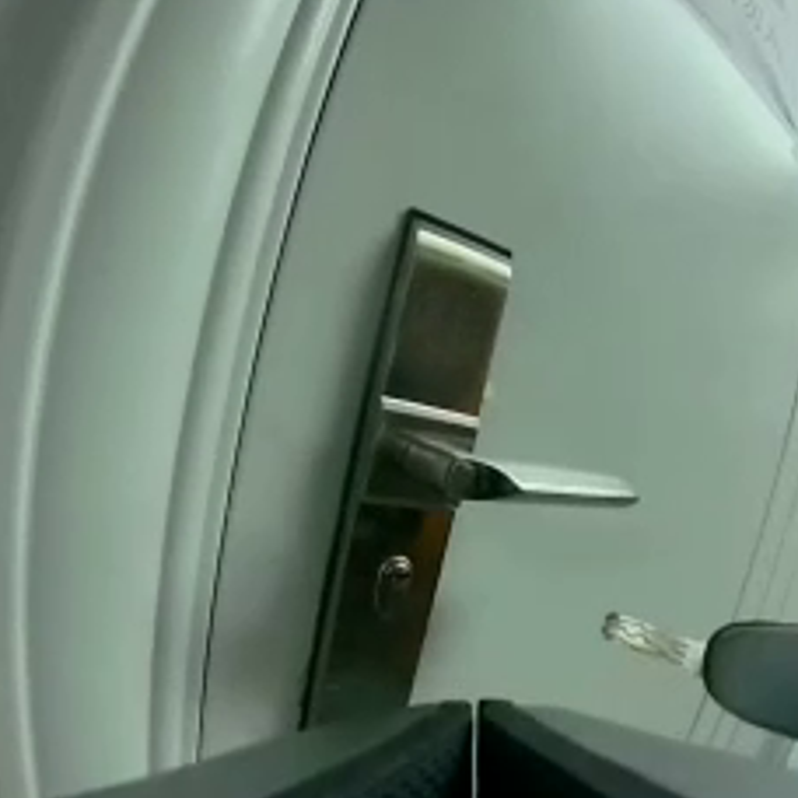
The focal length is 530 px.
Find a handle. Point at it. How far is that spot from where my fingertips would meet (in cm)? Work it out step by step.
Where the fingertips would meet: pixel (494, 694), depth ~ 11.0 cm
Handle: pixel (463, 477), depth ~ 24.5 cm
Forward = object depth - fingertip depth = 24.5 - 11.0 = 13.5 cm
Right of the fingertips ~ -0.5 cm
Down from the fingertips ~ -4.1 cm
Total distance = sqrt(forward**2 + right**2 + down**2) = sqrt(13.5**2 + (-0.5)**2 + (-4.1)**2) = 14.1 cm
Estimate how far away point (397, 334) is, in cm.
26.4
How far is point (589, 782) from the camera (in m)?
0.072
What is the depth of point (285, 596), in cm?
27.1
